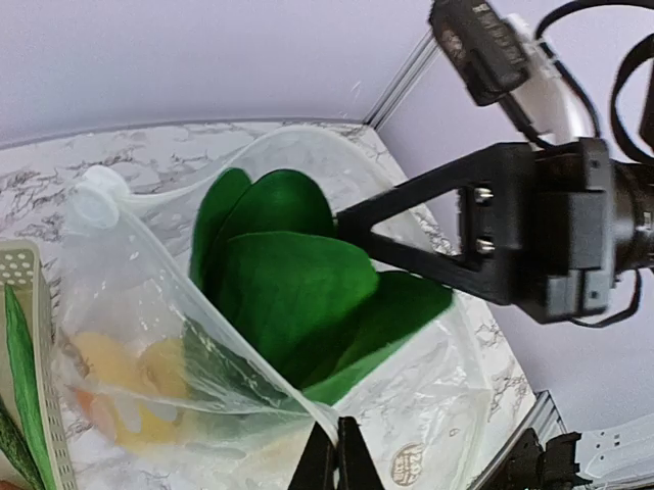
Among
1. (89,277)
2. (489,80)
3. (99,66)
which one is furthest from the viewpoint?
(99,66)

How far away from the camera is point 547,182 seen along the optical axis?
0.375ft

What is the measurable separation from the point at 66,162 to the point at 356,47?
53.0cm

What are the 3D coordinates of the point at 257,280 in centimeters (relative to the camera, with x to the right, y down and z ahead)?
(-2.9, 1.1, 12.8)

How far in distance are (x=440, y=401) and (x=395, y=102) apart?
2.075 feet

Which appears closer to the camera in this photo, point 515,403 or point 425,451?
point 425,451

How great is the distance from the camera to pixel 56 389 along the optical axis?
0.249 meters

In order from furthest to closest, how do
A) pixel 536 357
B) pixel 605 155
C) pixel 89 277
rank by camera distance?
pixel 536 357 → pixel 89 277 → pixel 605 155

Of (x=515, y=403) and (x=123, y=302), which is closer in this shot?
(x=123, y=302)

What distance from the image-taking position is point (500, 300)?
130 millimetres

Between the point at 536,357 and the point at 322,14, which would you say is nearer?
the point at 322,14

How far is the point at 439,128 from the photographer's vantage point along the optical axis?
67.6cm

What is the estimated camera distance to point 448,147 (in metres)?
0.672

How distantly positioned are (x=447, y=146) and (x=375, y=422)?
1.797 ft

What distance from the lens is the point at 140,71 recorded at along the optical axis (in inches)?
16.02

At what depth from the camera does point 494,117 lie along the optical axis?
22.72 inches

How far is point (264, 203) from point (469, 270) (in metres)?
0.091

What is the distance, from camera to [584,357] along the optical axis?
0.522 metres

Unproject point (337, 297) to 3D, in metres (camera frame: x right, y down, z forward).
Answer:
(0.002, 0.017, 0.128)

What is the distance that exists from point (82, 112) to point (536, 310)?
0.590 meters

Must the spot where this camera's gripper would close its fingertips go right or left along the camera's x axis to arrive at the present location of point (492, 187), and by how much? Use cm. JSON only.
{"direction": "right", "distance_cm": 6.1}

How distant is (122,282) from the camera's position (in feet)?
1.139

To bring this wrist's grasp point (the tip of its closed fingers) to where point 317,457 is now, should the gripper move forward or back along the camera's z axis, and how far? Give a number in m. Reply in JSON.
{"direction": "back", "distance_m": 0.023}

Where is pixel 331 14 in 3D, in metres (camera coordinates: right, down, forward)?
(-0.003, -0.395, 0.482)

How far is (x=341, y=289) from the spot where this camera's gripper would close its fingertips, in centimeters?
5.3

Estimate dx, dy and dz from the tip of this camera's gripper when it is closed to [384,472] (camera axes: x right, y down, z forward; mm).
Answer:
(63, 220, 272)

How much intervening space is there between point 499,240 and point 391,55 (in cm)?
64.9
